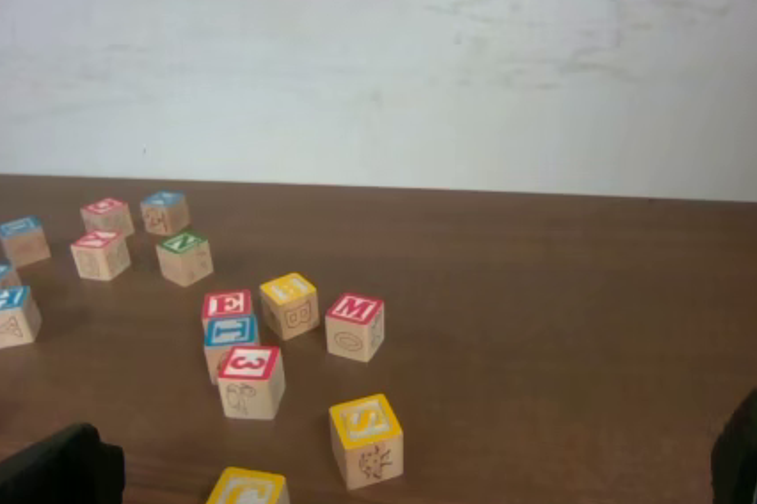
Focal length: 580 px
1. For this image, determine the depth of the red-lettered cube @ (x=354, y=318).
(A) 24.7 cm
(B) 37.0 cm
(B)
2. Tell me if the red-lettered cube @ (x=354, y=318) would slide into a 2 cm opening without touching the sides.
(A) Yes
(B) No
(B)
